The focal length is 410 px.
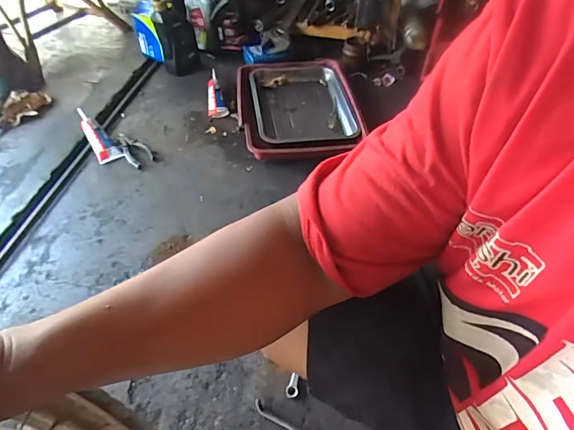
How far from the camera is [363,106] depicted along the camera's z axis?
1321 millimetres

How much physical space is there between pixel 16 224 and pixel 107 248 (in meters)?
0.24

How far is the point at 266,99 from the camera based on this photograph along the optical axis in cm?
122.9

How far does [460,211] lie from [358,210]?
2.49 inches

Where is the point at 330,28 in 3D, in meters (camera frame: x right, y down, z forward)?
(0.151, -0.645, 1.417)

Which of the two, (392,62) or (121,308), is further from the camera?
(392,62)

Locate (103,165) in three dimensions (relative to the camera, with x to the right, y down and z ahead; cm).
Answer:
(-47.7, -13.0, 109.0)

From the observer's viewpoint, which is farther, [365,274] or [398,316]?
[398,316]

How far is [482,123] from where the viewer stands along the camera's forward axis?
21.0 centimetres

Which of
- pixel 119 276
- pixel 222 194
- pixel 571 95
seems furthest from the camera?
pixel 222 194

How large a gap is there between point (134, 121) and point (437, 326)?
42.69 inches

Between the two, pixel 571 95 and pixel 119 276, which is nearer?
pixel 571 95

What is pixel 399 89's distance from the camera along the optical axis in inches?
51.99

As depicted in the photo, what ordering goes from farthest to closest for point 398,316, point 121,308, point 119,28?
point 119,28 > point 398,316 > point 121,308

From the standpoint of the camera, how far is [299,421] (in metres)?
0.67

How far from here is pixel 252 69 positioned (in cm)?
129.5

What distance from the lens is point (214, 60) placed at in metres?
1.41

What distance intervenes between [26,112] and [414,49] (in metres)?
1.19

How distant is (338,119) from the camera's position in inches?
46.03

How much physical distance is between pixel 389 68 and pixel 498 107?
123.8 centimetres

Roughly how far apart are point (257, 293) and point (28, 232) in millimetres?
859

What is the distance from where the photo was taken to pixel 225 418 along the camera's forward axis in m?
0.68

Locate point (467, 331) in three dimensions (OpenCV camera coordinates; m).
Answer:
(0.132, 0.085, 0.296)
